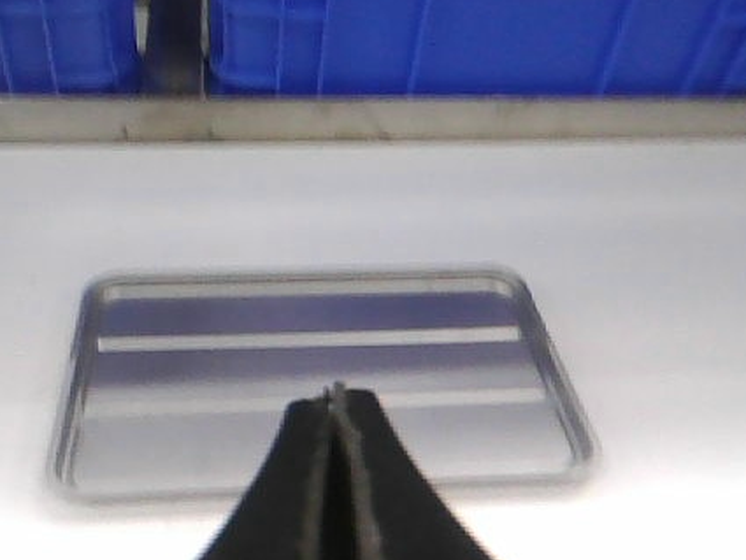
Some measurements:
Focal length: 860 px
In the photo, the grey metal tray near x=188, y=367 is found to the left of the gripper.
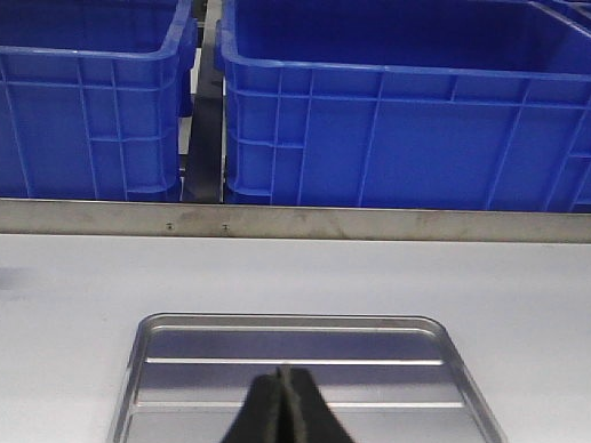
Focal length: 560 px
In the photo, the grey metal tray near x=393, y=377 is found to the right of the gripper.
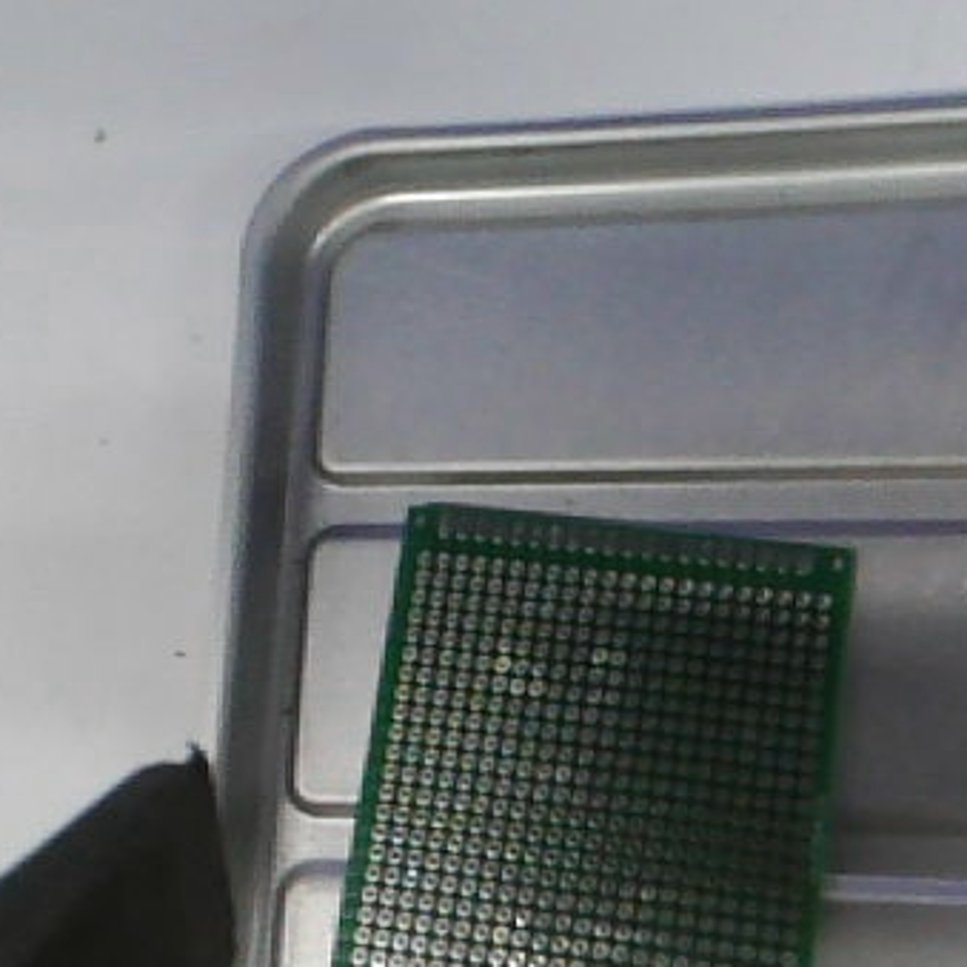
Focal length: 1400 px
In the photo, the green board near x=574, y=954 is found to the left of the gripper.
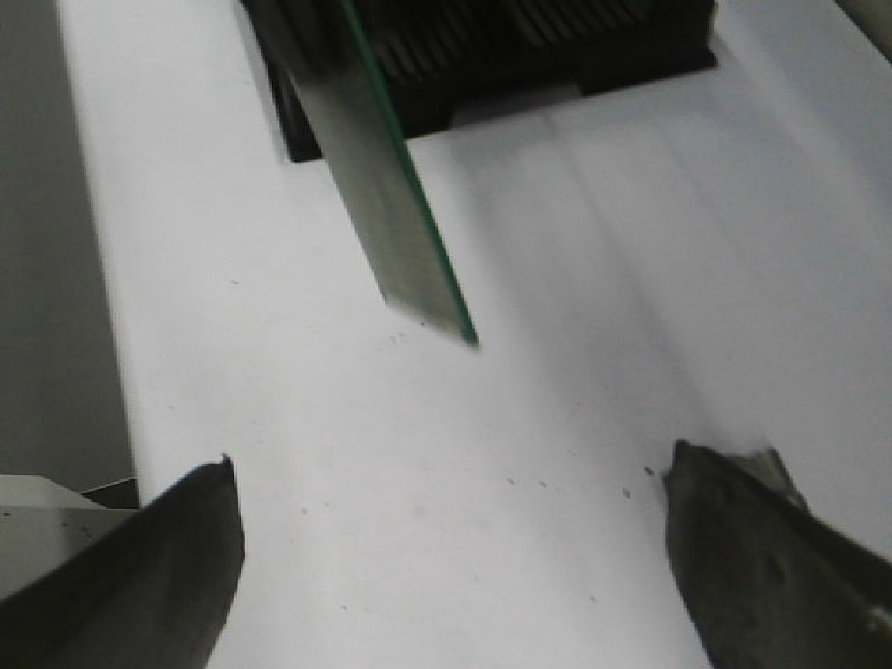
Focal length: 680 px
In the photo, the green board near x=317, y=38 is found to the left of the gripper.
